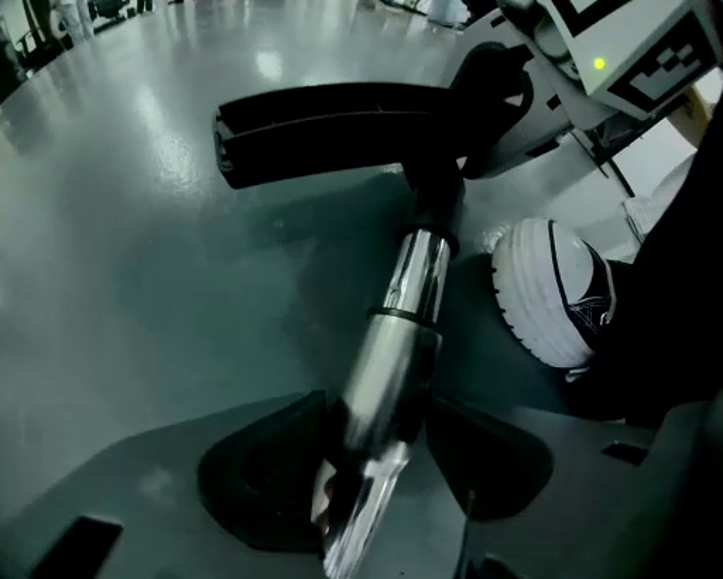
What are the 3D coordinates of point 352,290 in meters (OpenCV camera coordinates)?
(-0.007, 0.001, 0.152)

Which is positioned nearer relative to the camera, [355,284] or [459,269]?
[355,284]

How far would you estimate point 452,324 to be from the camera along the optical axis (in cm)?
16.8

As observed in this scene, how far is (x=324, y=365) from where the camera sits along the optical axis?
132mm

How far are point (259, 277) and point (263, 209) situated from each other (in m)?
0.058

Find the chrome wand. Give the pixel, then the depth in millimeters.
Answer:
[398, 317], 123 millimeters

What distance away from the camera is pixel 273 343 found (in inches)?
5.16

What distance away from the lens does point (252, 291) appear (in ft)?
0.452

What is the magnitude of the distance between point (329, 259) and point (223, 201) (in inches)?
4.01

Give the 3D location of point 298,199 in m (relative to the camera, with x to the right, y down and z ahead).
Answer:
(-0.053, -0.074, 0.168)

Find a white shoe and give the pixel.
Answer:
(557, 290)

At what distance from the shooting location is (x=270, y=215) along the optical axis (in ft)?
0.519

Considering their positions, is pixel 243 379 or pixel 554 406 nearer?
pixel 243 379

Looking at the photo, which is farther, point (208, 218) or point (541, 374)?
point (541, 374)

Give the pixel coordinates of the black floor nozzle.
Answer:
(331,127)

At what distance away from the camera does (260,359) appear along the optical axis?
0.126 meters

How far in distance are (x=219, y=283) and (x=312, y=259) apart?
6.7 centimetres

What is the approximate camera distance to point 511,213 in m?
0.231

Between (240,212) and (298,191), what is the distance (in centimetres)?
5.1

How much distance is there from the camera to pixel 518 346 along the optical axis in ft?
0.575
